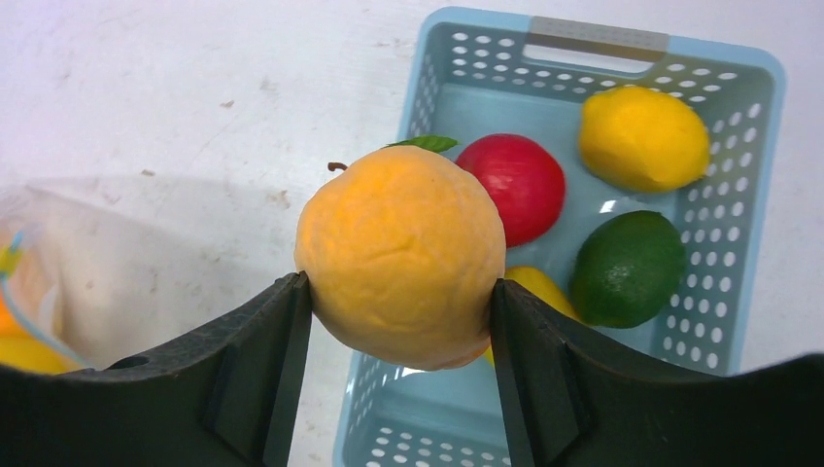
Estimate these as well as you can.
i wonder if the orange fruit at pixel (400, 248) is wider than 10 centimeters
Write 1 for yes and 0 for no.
0
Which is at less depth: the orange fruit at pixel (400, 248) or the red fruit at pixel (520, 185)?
The closer one is the orange fruit.
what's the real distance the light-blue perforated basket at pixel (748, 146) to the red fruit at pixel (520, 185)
~13 centimeters
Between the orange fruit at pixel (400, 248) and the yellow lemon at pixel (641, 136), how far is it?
About 21 centimeters apart.
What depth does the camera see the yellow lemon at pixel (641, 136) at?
It's about 26 centimeters away.
